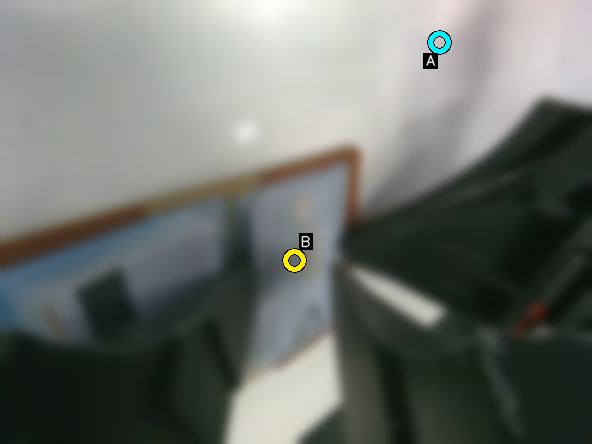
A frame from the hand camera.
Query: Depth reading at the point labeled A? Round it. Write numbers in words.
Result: nineteen centimetres
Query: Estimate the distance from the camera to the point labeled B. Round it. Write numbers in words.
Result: sixteen centimetres
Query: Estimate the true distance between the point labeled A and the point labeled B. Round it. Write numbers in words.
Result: fourteen centimetres
